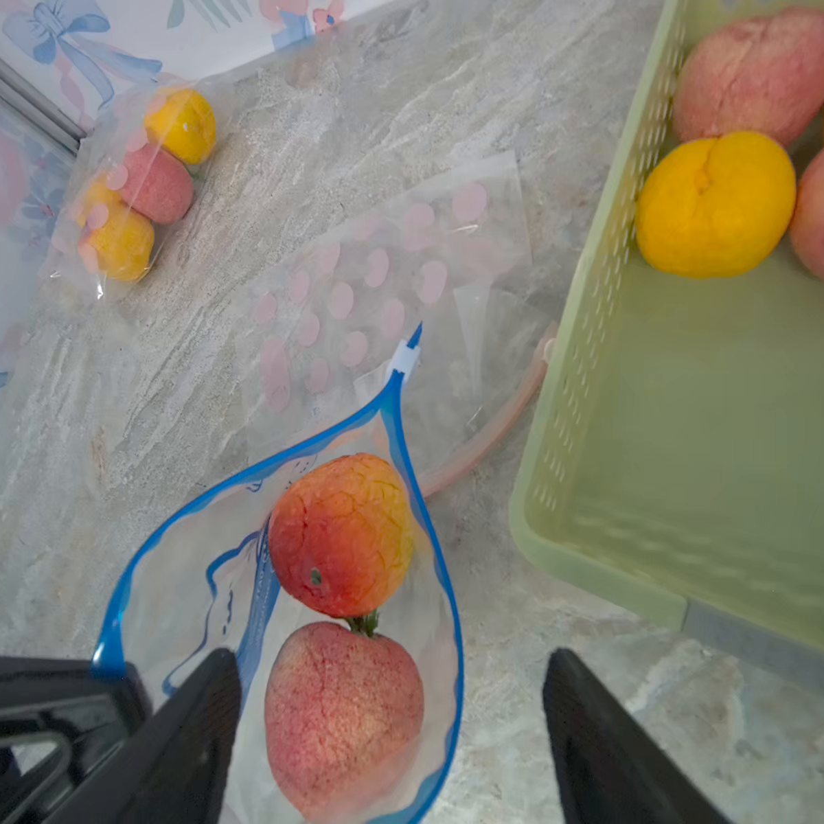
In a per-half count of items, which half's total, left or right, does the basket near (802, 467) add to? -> Right.
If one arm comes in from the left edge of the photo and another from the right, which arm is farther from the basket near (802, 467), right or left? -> Left.
